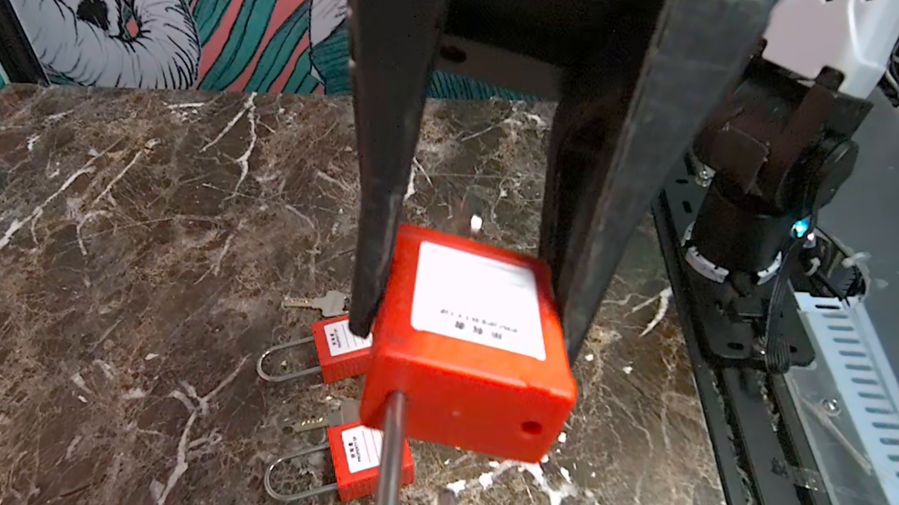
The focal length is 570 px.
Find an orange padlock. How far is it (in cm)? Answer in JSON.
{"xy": [470, 335], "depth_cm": 11.0}
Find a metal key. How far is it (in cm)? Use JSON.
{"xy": [329, 307], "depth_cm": 43.5}
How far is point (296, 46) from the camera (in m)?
0.679
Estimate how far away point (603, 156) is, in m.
0.121
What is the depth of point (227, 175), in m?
0.547
